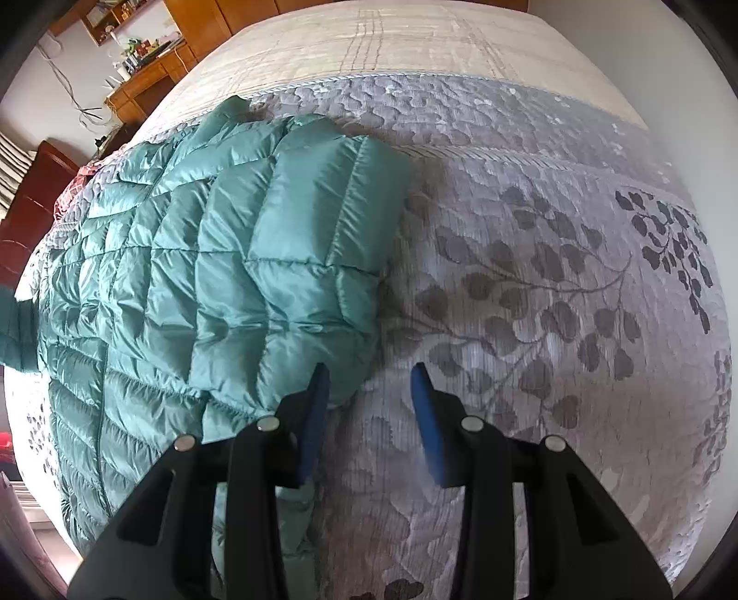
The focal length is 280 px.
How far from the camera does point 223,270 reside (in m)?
0.152

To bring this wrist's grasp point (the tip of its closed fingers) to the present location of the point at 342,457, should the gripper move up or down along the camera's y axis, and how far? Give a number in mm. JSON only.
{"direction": "down", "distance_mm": 53}

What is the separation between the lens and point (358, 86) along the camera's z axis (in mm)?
257

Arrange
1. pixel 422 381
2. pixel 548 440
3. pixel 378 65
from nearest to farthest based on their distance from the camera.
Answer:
pixel 548 440 → pixel 422 381 → pixel 378 65

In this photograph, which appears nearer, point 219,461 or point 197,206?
point 219,461

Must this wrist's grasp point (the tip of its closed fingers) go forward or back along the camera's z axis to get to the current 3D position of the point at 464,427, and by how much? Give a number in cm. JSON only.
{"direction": "back", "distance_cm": 5.6}

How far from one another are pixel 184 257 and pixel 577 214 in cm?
29.2

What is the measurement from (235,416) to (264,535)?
11.2 cm

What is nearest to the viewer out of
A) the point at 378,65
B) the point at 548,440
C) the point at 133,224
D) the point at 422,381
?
the point at 548,440

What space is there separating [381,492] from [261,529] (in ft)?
0.386

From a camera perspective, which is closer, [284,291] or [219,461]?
[219,461]

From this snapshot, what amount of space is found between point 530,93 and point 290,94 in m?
0.298

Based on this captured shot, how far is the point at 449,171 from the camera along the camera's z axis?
196 mm

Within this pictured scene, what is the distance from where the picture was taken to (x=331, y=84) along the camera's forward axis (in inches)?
10.49

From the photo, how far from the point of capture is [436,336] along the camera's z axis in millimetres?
161

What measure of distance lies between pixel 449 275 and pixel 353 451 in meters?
0.121

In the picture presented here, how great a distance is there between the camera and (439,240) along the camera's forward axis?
17.8 centimetres

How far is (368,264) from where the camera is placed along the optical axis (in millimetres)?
144

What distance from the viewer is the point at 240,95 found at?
12.08 inches

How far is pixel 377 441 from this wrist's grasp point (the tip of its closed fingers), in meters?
0.044

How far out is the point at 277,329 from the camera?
0.149 meters

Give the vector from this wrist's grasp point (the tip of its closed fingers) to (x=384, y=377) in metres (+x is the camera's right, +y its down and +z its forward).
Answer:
(0.008, 0.006, 0.028)

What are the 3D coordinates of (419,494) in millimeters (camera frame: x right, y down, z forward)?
(29, 108, 133)

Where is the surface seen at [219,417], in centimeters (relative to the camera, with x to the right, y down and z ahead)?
(-8.6, 6.6, 13.8)

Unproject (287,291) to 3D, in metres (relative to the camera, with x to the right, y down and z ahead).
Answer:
(-0.043, -0.007, 0.148)

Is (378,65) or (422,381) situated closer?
(422,381)

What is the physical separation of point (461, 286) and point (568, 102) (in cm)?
32.8
